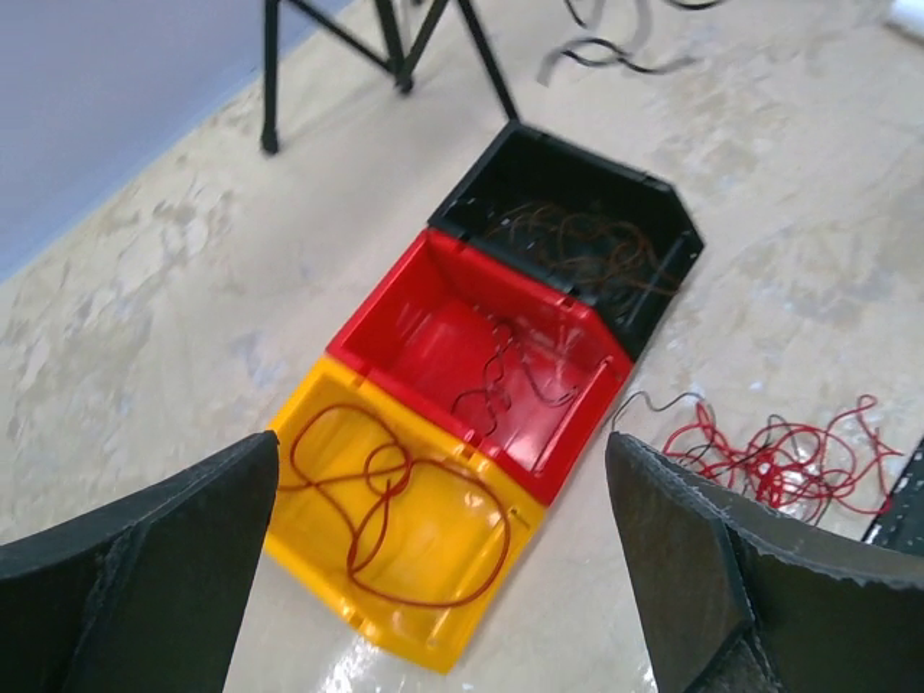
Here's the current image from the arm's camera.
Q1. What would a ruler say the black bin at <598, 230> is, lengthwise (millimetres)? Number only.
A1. 183

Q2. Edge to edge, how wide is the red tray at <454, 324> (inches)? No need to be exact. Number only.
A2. 5

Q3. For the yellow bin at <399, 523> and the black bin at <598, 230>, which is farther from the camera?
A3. black bin

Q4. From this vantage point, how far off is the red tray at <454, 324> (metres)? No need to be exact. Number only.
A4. 0.47

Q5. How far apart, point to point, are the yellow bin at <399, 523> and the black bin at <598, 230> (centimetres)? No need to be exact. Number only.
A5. 29

